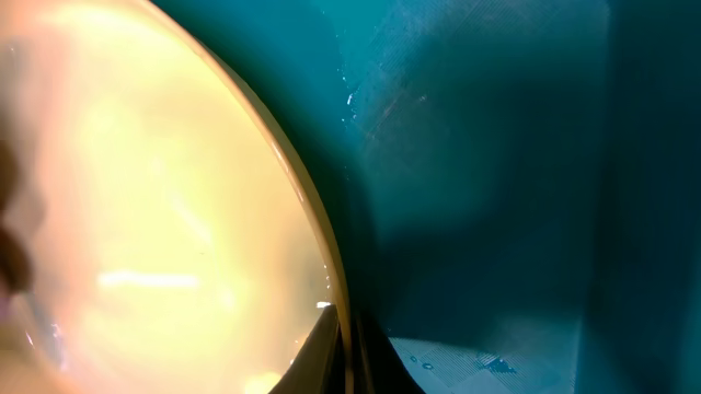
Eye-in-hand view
Question: Looking at this photo, is the spot at pixel (x=252, y=70) farther from the camera than the spot at pixel (x=555, y=18)? (yes/no)
Answer: yes

Question: How long would a straight line from the spot at pixel (x=444, y=66) to the spot at pixel (x=452, y=77) be in centimetres?
Answer: 0.3cm

Question: The spot at pixel (x=624, y=294) is how far from the spot at pixel (x=355, y=273) in centimetres?
Answer: 6.0cm

Question: Need depth of the spot at pixel (x=402, y=100) from the camera. (in centimetres)
Answer: 7.9cm

Question: Distance, the spot at pixel (x=402, y=100) to the spot at pixel (x=252, y=70) in centimetres?
Answer: 3.9cm

Question: What depth does the camera see the spot at pixel (x=452, y=77) at in centimetres?
Answer: 7.5cm

Question: Depth reading at the spot at pixel (x=444, y=66) in centimetres?
Answer: 7.5cm

Question: 4.9cm — is the spot at pixel (x=355, y=273) closer than that to the camera? (yes/no)
Answer: no

